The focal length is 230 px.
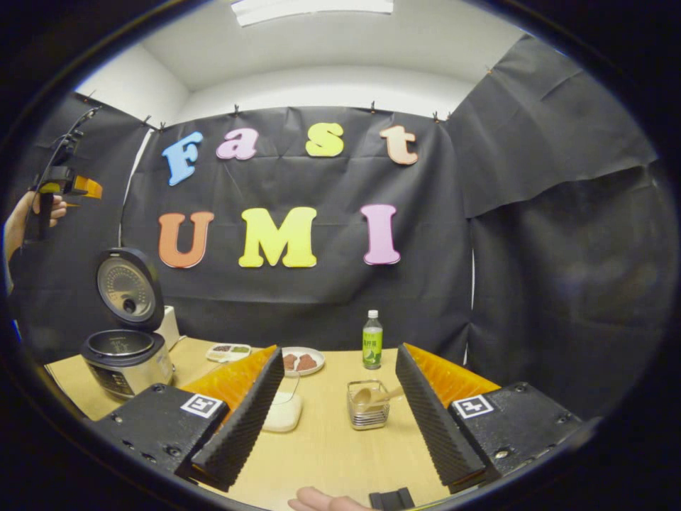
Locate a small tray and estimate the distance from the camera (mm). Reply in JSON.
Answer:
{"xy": [228, 351], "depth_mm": 689}

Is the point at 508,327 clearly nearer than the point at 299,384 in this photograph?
No

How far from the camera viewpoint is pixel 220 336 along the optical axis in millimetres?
873

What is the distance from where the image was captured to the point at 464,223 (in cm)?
97.6

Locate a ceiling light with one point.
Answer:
(310,7)

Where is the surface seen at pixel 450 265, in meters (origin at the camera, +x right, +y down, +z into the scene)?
(0.502, 0.051, 0.961)

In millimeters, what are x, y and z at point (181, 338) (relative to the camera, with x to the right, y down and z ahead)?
(-672, 397, 733)

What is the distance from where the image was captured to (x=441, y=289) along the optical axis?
95.3 centimetres

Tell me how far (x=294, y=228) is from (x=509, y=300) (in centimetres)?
97.8

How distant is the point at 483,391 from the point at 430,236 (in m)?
1.00

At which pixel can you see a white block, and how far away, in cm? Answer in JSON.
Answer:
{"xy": [169, 326], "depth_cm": 65.1}

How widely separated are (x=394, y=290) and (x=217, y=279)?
78.8 centimetres

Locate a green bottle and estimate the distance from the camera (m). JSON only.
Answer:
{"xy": [372, 340], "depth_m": 0.639}

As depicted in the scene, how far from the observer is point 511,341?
0.66 metres

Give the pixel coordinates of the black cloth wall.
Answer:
(558,248)

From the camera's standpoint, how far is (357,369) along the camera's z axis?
636 mm

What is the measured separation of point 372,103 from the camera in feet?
3.42

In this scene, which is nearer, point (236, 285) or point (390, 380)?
point (390, 380)

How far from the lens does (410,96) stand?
107.7 centimetres

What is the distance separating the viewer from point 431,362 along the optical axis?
11.2cm

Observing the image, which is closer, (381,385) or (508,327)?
(381,385)

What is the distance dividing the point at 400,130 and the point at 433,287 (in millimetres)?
945

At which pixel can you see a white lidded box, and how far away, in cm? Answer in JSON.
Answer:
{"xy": [283, 413], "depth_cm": 33.1}
